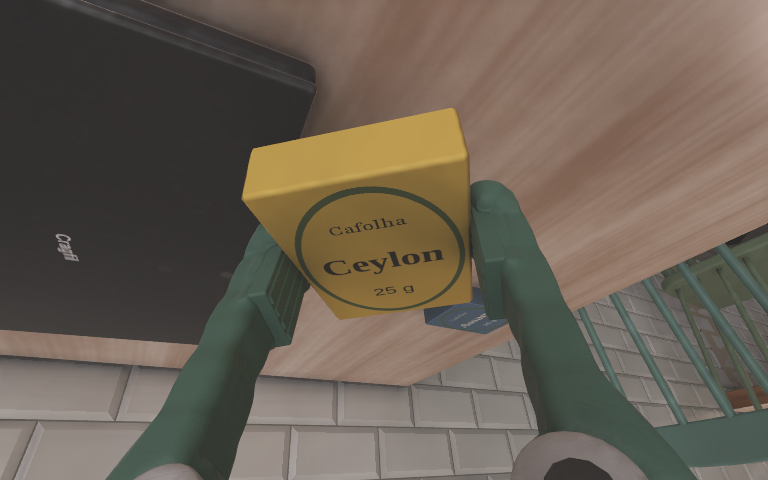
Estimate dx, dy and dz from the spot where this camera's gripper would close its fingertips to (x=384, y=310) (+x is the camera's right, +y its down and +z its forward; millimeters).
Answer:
(0, 31, 23)

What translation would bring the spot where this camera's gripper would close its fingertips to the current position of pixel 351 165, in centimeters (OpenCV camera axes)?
(-0.8, -1.8, -4.1)

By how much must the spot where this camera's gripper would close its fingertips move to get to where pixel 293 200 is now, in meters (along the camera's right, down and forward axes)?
(-0.023, -0.009, -0.038)

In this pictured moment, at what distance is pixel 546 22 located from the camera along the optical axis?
16.2 cm

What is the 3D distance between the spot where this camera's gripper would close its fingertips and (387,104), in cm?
8.8

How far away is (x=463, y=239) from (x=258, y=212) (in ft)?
0.200

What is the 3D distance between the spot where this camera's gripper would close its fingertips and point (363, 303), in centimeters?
3.2

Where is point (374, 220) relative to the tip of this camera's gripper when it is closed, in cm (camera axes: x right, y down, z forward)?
(-0.2, -0.5, -2.9)

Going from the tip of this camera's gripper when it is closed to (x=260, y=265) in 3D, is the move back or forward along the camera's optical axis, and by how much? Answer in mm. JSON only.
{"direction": "back", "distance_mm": 20}

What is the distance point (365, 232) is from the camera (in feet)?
0.365

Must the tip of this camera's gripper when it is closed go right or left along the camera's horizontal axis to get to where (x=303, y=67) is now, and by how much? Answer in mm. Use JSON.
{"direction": "left", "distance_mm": 34}

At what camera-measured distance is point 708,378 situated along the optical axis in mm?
607

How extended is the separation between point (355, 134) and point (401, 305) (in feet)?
0.259

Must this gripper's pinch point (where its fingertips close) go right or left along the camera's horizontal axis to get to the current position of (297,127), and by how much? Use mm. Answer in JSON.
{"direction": "left", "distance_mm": 39}

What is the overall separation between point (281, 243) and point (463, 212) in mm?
55

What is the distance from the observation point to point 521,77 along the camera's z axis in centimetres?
18.3

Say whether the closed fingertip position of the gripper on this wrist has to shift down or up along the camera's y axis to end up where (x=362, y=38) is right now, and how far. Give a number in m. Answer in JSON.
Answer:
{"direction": "up", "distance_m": 0.086}

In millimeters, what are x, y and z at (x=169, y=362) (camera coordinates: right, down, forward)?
(-281, 161, 493)

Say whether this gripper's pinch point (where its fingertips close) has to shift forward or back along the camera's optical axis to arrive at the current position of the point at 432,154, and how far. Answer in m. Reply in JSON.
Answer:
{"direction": "back", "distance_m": 0.045}

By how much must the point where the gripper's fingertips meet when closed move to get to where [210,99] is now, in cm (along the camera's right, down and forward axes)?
(-7.2, -5.8, 2.1)
